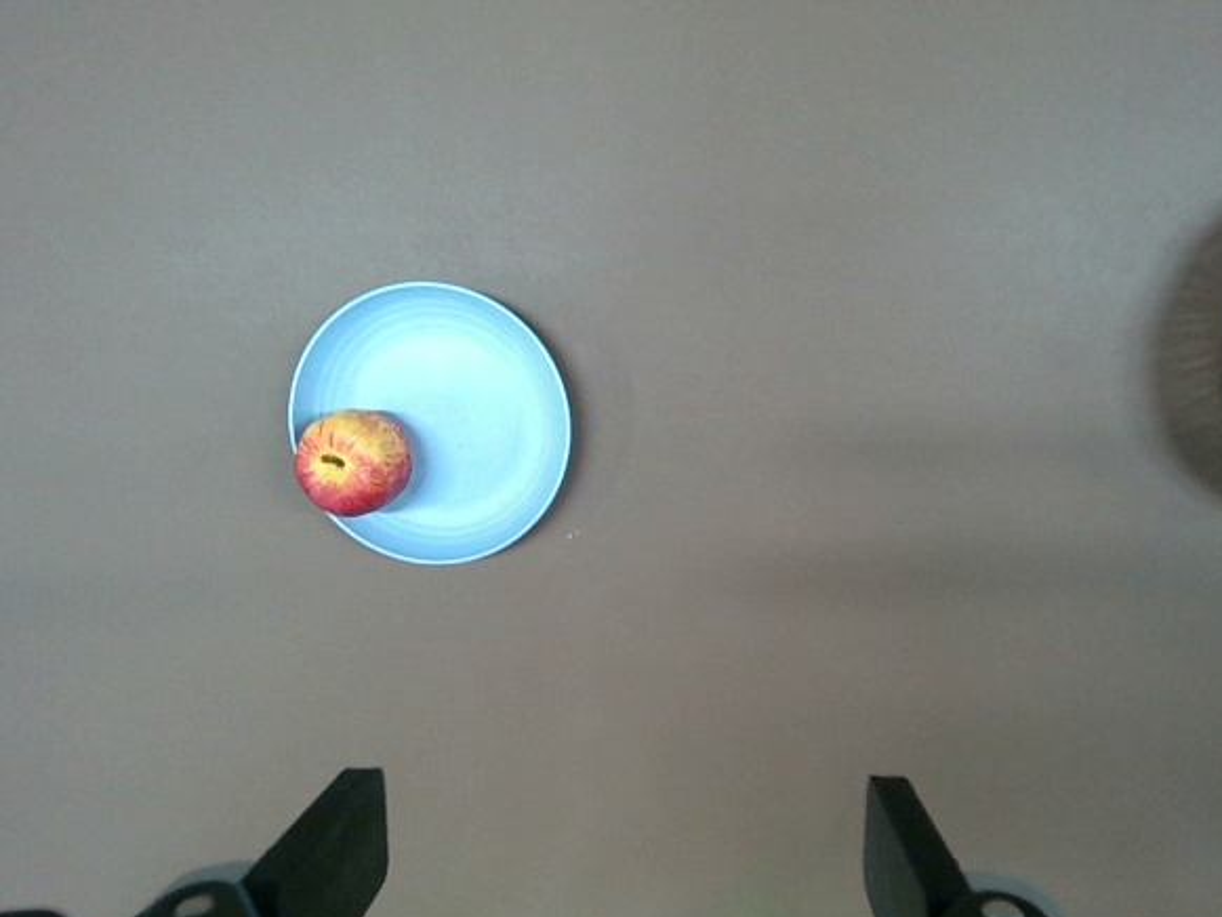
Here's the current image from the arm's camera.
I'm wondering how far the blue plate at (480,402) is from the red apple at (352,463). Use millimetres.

100

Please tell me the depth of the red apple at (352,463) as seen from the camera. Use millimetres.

540

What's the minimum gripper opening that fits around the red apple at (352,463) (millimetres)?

75

